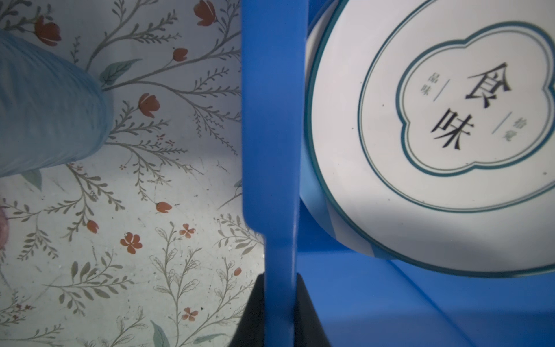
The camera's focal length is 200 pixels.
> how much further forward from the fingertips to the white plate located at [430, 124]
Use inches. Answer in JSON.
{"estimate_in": 2.6}
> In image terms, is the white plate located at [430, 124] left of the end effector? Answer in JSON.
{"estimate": false}
